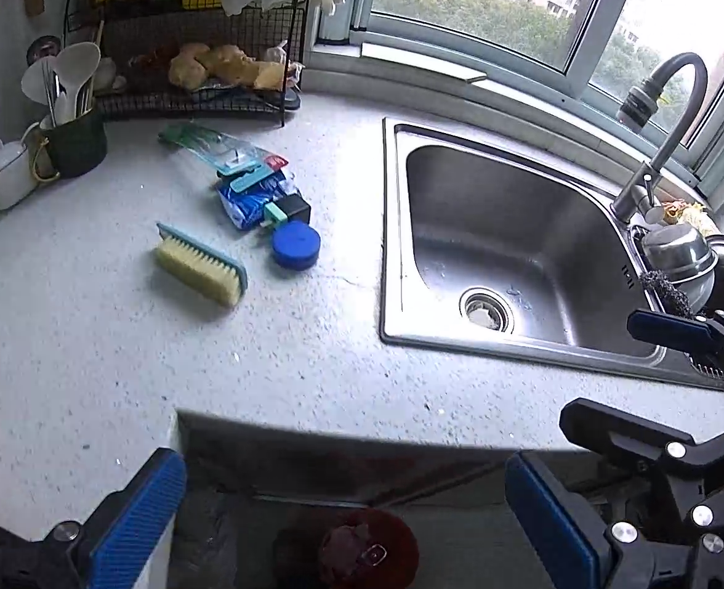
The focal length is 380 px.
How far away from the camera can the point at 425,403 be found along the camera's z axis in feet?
0.975

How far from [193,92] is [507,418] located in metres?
0.575

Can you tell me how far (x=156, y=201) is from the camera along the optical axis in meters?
0.383

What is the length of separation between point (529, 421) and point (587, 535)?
270mm

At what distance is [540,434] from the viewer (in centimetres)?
29.8

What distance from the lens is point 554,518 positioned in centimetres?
7.3

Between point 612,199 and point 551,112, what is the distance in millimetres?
210

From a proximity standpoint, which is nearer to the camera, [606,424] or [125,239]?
[606,424]

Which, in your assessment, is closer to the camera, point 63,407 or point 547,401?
point 63,407

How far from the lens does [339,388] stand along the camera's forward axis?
0.959 feet

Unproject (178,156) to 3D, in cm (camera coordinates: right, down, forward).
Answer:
(-24.0, -19.1, 43.9)

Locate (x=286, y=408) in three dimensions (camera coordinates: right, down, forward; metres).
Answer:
(-0.057, 0.086, 0.274)

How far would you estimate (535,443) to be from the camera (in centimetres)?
29.2

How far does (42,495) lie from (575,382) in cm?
50.5

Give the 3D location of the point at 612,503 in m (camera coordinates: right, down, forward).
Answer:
(0.914, 0.699, 0.968)

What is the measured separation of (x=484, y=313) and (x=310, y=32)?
0.586 metres

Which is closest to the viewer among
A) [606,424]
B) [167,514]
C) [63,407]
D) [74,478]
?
[167,514]

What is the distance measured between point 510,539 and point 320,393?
1.055 m

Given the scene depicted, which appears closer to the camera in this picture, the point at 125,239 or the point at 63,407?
the point at 63,407

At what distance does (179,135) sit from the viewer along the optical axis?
0.440 metres

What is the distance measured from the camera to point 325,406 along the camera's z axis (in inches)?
11.06

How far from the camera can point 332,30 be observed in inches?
22.45

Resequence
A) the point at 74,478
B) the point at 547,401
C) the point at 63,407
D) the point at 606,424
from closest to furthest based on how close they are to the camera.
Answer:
the point at 606,424 < the point at 74,478 < the point at 63,407 < the point at 547,401
